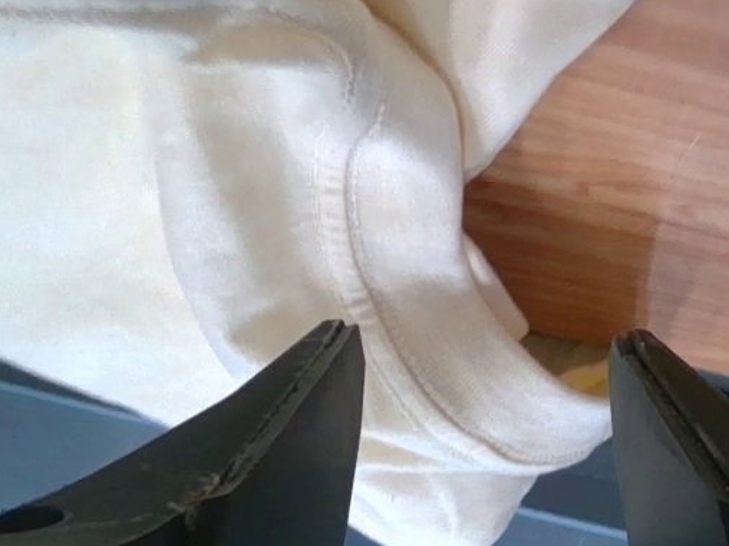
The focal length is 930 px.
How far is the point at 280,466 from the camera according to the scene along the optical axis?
0.10 metres

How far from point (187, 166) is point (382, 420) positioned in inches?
3.29

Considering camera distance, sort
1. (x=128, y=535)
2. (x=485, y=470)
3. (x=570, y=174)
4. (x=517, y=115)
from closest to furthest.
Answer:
(x=128, y=535)
(x=517, y=115)
(x=570, y=174)
(x=485, y=470)

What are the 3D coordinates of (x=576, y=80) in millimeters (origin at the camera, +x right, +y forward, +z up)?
(44, 187, 40)

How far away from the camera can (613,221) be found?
222mm

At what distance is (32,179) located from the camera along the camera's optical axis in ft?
0.69

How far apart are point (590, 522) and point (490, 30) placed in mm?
275

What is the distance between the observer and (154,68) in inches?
6.77

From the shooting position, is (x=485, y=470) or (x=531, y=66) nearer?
(x=531, y=66)

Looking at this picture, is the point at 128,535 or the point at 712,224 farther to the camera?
the point at 712,224

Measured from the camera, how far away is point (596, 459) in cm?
33.5

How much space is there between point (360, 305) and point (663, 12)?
0.09 meters

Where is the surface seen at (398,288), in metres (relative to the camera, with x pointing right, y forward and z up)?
(0.008, 0.203, -0.003)

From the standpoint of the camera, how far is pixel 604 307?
0.843 feet

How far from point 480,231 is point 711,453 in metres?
0.16

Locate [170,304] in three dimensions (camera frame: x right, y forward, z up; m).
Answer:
(-0.046, 0.232, -0.007)

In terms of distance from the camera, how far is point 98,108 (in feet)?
0.62

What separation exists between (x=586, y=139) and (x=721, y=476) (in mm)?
129

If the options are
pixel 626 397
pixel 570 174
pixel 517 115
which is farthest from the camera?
pixel 570 174

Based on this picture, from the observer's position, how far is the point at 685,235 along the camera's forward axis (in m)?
0.22

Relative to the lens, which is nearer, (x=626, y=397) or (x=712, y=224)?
(x=626, y=397)

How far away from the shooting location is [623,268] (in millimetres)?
238
